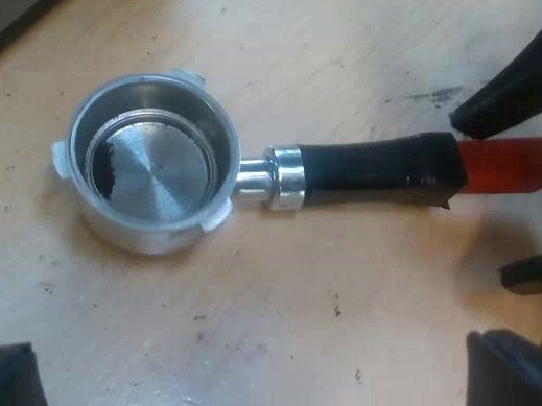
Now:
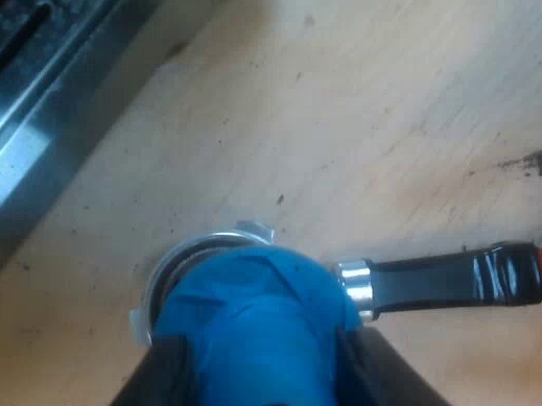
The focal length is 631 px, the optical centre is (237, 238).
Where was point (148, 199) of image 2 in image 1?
[75, 94]
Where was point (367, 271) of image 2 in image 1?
[299, 153]
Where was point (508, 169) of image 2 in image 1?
[419, 101]
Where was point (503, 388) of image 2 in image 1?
[439, 288]
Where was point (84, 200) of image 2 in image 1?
[7, 88]
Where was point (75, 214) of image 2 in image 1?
out of view
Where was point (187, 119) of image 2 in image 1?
[116, 32]
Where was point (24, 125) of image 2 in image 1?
out of view
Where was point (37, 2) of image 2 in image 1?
out of view
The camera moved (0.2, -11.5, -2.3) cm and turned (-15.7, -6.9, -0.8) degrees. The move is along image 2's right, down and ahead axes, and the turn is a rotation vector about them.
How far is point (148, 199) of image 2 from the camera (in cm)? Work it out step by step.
Same point in image 1: (75, 94)
Lens distortion: small
Corrected for the turn = (75, 94) rotated by (15.7, 6.9, 0.8) degrees = (145, -101)
Shift in y = -101 − 199 = -300 px
Pixels from centre = -101 − 238 = -339 px
Depth = (focal length × move down − pixels from centre × move ahead) / shift = (631 × (-11.5) − (-339) × (-2.3)) / (-300) = (-7256.5 − 779.7) / (-300) = -8036.2 / (-300) = 26.8 cm
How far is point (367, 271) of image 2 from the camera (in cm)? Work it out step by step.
Same point in image 1: (299, 153)
Lens distortion: small
Corrected for the turn = (299, 153) rotated by (15.7, 6.9, 0.8) degrees = (388, -37)
Shift in y = -37 − 271 = -308 px
Pixels from centre = -37 − 238 = -275 px
Depth = (focal length × move down − pixels from centre × move ahead) / shift = (631 × (-11.5) − (-275) × (-2.3)) / (-308) = (-7256.5 − 632.5) / (-308) = -7889 / (-308) = 25.6 cm
